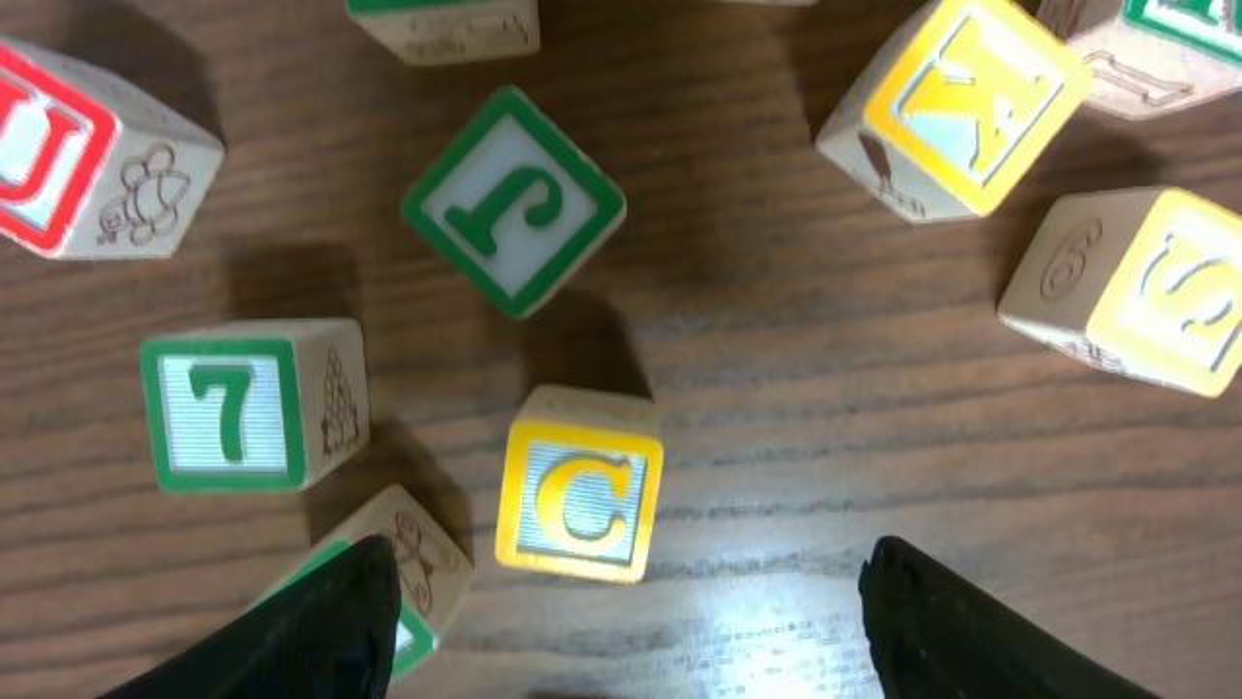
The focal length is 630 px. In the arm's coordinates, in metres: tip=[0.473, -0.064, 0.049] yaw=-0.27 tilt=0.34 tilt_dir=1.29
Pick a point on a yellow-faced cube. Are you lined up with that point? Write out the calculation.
Yellow-faced cube: at (585, 463)
Where the gripper would land: (619, 510)
Offset right in the picture ≈ -0.007 m
Offset up in the picture ≈ 0.010 m
Picture right, in the arm's axes = (cos(yaw), sin(yaw)) = (cos(-0.27), sin(-0.27)) = (0.964, -0.267)
Picture up, in the arm's axes = (-sin(yaw), cos(yaw)) = (0.267, 0.964)
Move = offset right · picture right + offset up · picture up = -0.007 · (0.964, -0.267) + 0.010 · (0.267, 0.964) = (-0.004, 0.012) m
New position = tip + move = (0.473, -0.064) + (-0.004, 0.012) = (0.469, -0.052) m
Length of the move = √((-0.004)² + 0.012²) = 0.013 m
Lined up (within 0.02 m)? 0.013 < 0.02, so yes
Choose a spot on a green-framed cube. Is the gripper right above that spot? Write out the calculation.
Green-framed cube: at (515, 204)
Where the gripper would land: (619, 510)
Offset right in the picture ≈ -0.019 m
Offset up in the picture ≈ 0.056 m
Picture right, in the arm's axes = (cos(yaw), sin(yaw)) = (cos(-0.27), sin(-0.27)) = (0.964, -0.267)
Picture up, in the arm's axes = (-sin(yaw), cos(yaw)) = (0.267, 0.964)
Move = offset right · picture right + offset up · picture up = -0.019 · (0.964, -0.267) + 0.056 · (0.267, 0.964) = (-0.003, 0.059) m
New position = tip + move = (0.473, -0.064) + (-0.003, 0.059) = (0.470, -0.005) m
Length of the move = √((-0.003)² + 0.059²) = 0.059 m
Lined up (within 0.02 m)? 0.059 ≥ 0.02, so no
